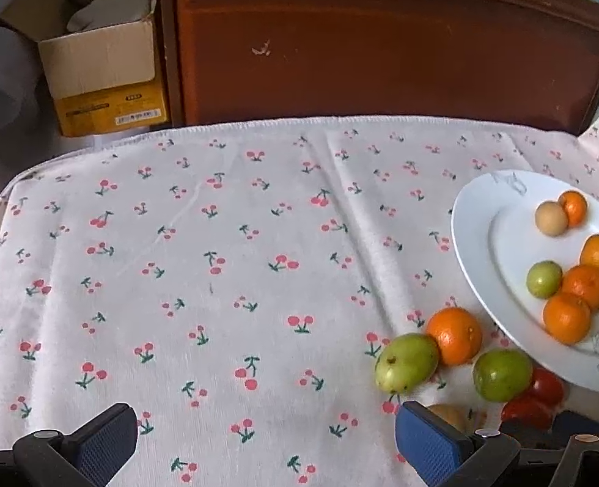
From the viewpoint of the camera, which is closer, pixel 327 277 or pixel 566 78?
pixel 327 277

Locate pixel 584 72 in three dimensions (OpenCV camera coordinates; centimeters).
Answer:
(30.1, -18.9, 39.1)

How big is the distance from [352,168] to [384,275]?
104 millimetres

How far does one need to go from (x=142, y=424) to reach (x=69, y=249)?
0.132 m

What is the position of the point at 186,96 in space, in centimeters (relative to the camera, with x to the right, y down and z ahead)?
(-9.2, -12.4, 35.8)

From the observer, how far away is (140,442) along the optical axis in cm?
19.0

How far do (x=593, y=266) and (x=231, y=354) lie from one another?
0.239m

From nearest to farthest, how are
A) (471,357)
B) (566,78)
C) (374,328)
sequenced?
(471,357) → (374,328) → (566,78)

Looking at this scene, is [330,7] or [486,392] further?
[330,7]

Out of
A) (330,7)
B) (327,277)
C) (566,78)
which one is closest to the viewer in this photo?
(327,277)

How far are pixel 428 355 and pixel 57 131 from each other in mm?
477

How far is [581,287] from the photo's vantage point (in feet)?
0.826

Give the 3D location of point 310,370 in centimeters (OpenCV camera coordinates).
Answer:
(0.6, 6.5, 22.8)

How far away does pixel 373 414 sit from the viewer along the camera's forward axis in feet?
0.698

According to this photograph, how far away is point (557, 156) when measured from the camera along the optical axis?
409 millimetres

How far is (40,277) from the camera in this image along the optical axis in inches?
9.87

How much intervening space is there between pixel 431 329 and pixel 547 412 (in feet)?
0.264

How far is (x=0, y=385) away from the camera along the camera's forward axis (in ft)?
0.645

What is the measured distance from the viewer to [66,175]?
32.2cm

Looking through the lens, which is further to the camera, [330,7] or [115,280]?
[330,7]

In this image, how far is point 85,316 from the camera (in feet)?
0.770

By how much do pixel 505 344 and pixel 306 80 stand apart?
0.253 metres

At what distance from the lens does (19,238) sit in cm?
27.2
